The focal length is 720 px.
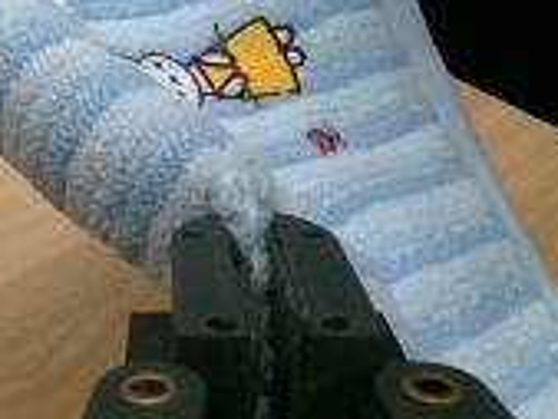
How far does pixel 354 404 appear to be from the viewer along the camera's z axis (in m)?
0.08

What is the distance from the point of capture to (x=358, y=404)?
80mm

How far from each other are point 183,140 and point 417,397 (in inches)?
2.44

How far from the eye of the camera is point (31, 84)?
0.412 ft

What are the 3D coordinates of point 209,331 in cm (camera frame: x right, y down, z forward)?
(-0.8, 1.3, 7.7)

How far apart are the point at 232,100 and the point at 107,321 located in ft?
0.54

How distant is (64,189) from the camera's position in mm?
130

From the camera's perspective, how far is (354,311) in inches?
3.30

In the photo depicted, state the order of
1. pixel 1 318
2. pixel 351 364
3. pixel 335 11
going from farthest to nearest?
1. pixel 1 318
2. pixel 335 11
3. pixel 351 364

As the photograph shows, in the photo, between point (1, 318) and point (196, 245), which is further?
point (1, 318)

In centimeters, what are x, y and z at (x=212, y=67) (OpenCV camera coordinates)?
(-1.7, -3.6, 18.1)

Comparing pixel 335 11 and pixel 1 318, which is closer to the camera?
pixel 335 11

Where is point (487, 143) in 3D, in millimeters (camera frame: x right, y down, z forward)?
(122, -39, 453)

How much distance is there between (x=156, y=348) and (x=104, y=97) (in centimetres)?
5.5

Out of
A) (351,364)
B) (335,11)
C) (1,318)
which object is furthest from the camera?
(1,318)

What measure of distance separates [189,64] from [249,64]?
0.049ft

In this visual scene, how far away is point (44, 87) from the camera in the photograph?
12.4cm

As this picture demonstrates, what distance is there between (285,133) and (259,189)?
0.06 metres

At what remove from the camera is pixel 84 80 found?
12.4 cm

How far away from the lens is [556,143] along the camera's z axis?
46.2 cm

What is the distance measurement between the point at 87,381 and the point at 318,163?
0.16 metres

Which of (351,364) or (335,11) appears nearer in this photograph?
(351,364)

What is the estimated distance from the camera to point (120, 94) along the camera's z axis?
0.12 m
